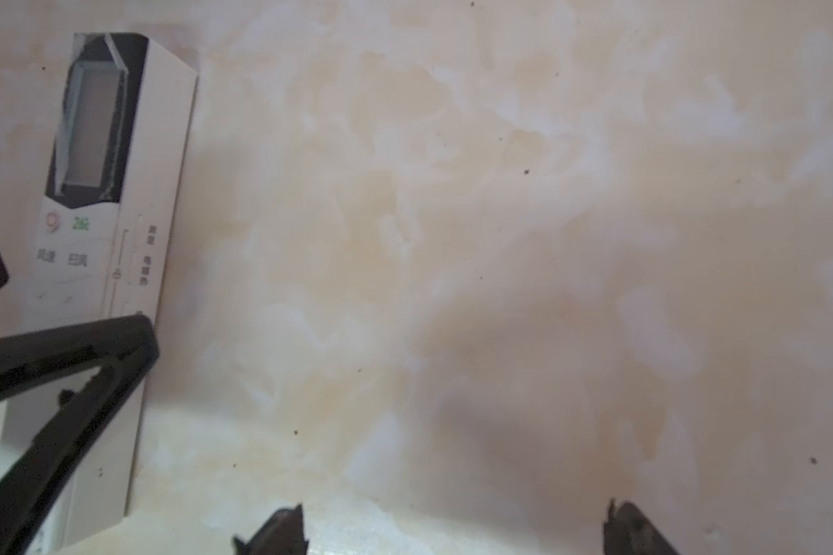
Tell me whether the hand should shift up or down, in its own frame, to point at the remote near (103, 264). up
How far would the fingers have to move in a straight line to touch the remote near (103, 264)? approx. 5.1 inches
